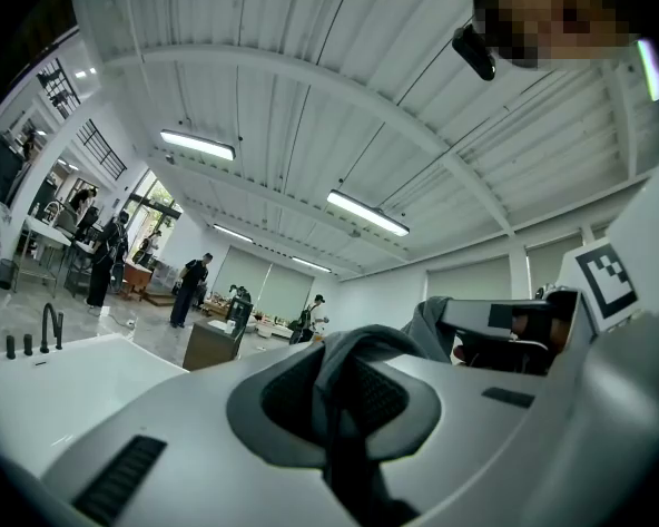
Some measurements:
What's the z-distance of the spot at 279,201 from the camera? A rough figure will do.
8 ft, roughly.

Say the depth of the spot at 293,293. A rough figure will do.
Somewhere near 16 ft.

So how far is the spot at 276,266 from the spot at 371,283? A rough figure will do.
The distance is about 9 ft.

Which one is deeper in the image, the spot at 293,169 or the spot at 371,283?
The spot at 371,283 is farther.

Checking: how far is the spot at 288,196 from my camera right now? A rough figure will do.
I'd estimate 9 ft.

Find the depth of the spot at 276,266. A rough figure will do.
About 16 ft.

